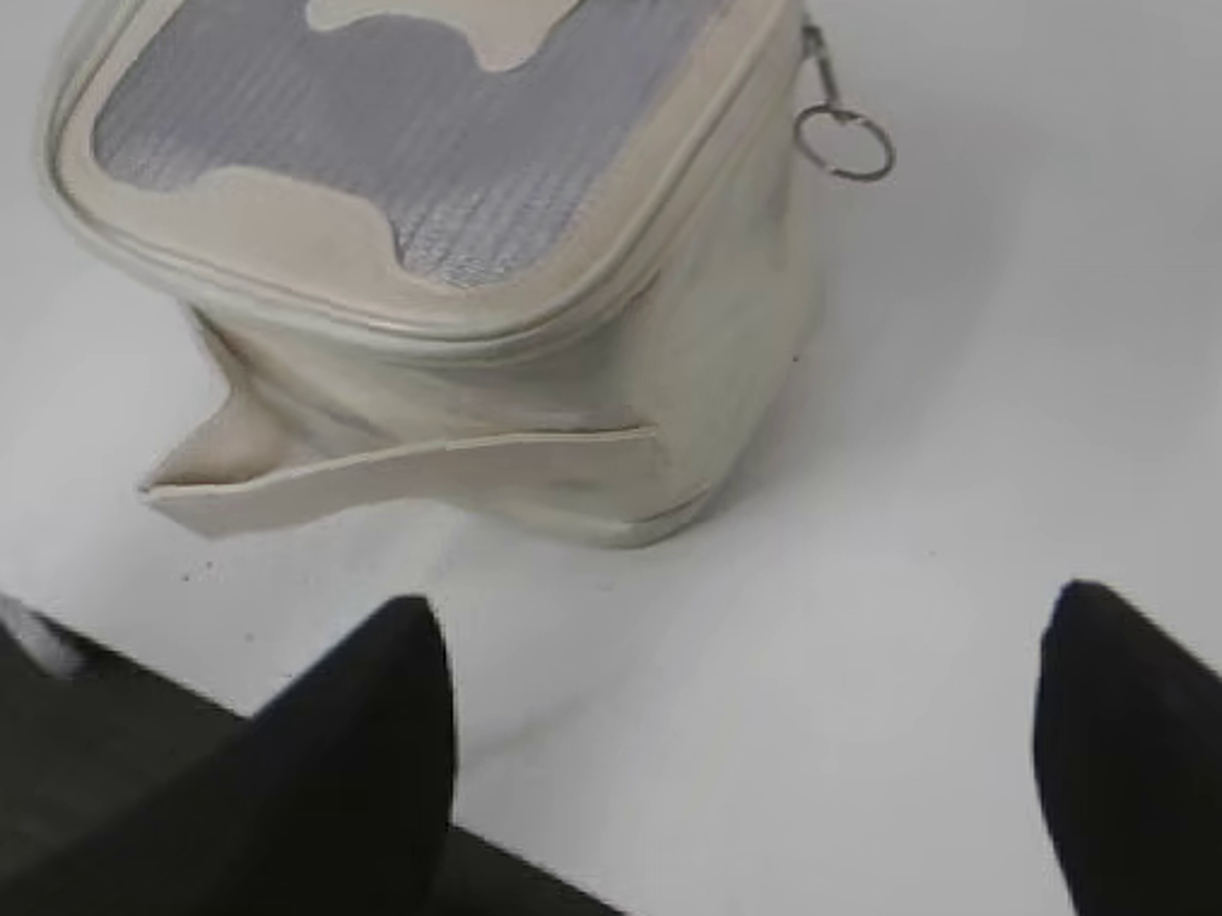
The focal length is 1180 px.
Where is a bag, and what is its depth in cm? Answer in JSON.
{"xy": [589, 367], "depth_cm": 26.3}
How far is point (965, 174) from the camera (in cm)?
40.9
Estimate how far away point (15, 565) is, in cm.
38.7
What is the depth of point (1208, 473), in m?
0.354
